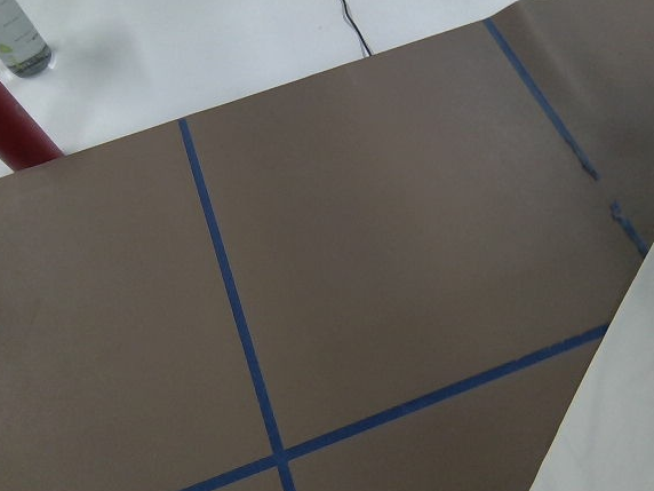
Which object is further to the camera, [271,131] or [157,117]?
[157,117]

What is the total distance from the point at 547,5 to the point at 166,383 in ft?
2.130

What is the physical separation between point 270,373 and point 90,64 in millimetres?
608

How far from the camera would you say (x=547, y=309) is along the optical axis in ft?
1.690

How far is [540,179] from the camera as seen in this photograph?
57.9cm

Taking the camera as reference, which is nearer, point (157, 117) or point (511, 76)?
point (511, 76)

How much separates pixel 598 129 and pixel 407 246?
0.265 m

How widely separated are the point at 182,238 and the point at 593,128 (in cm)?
47.7

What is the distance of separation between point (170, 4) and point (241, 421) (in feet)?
2.311

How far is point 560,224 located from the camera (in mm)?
553

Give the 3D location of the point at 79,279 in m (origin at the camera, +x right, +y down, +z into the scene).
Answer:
(-0.260, 0.036, 0.562)

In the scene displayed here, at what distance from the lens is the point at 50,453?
0.486 meters

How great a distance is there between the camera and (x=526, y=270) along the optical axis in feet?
1.751

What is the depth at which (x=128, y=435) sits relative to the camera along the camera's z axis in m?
0.489

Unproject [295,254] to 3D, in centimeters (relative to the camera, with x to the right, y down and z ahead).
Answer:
(-3.3, 1.0, 55.9)

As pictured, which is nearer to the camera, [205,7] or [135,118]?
[135,118]

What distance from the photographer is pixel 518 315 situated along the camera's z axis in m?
0.514

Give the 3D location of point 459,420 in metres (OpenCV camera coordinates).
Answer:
(0.119, 0.158, 0.476)

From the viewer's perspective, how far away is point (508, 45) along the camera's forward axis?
0.664 meters

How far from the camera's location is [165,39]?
848 millimetres

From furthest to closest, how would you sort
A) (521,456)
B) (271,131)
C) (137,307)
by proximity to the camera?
(271,131) > (137,307) > (521,456)

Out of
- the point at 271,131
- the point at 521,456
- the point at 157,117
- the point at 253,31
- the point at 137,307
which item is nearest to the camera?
the point at 521,456

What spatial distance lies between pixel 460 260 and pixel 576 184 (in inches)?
6.26
